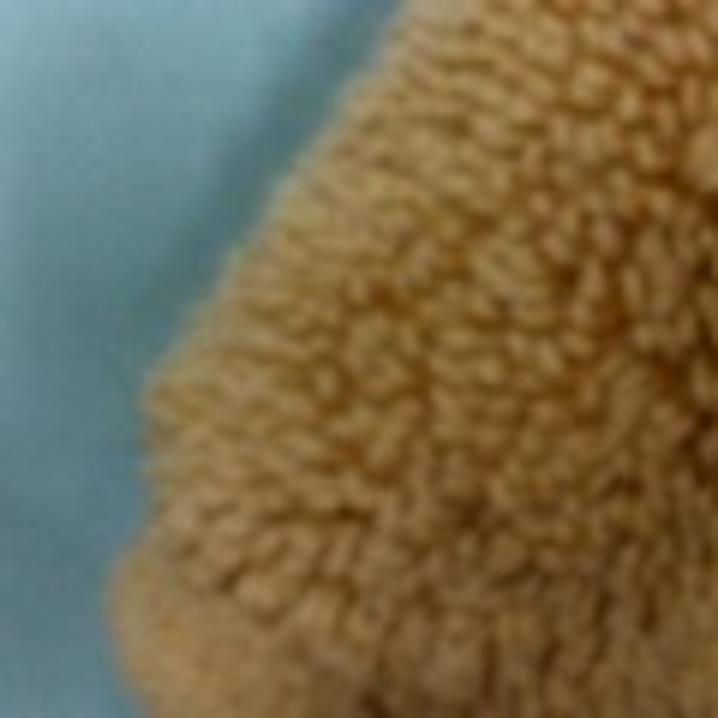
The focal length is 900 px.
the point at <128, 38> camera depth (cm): 6.2
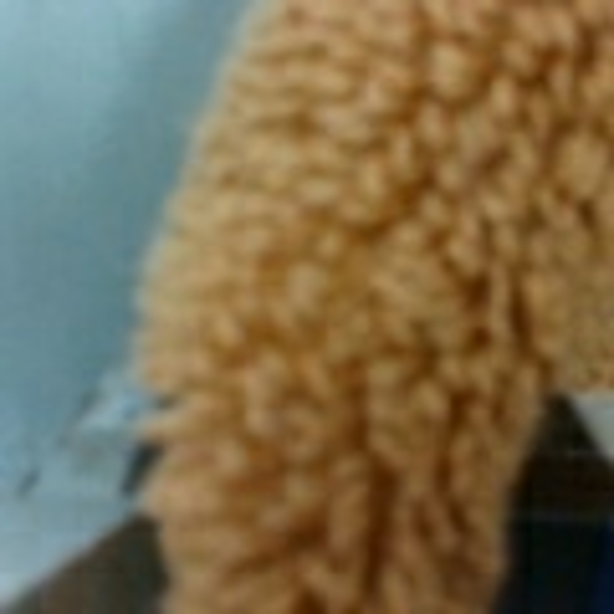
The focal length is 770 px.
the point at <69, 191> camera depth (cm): 5.8
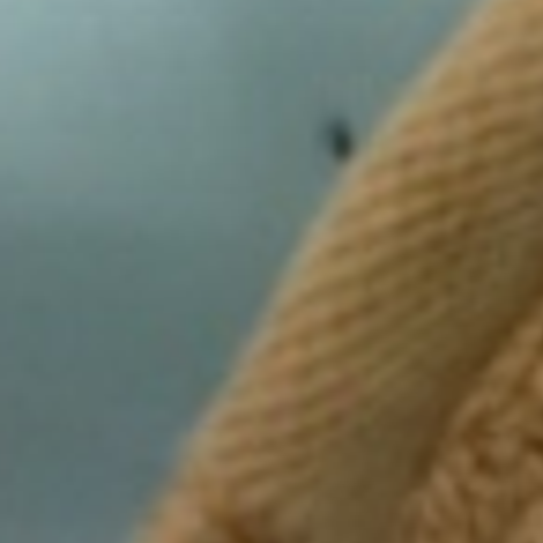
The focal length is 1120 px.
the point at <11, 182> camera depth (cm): 6.6
